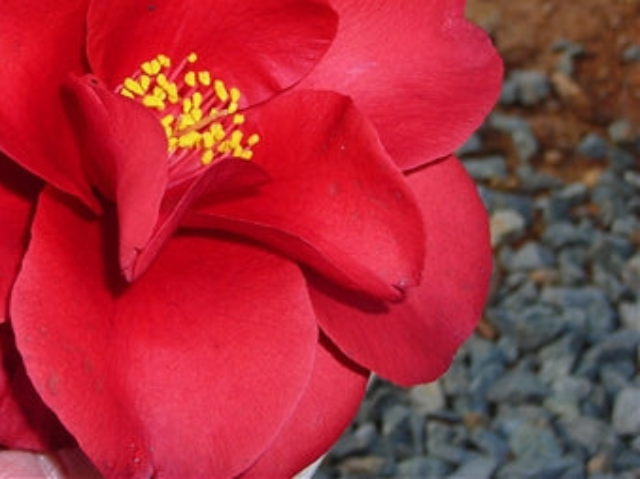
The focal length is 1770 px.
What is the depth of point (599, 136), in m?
0.890
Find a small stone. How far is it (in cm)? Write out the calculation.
Pixel: (518, 389)
Edges: (486, 395), (544, 385)
Size in pixels = sqrt((544 - 486)**2 + (395 - 385)**2) = 59 px
Real size ~ 2.6 cm
Distance = focal length * real size / size in pixels = 1770 * 2.6 / 59 = 78.0 cm
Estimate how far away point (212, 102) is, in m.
0.331
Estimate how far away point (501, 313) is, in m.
0.818
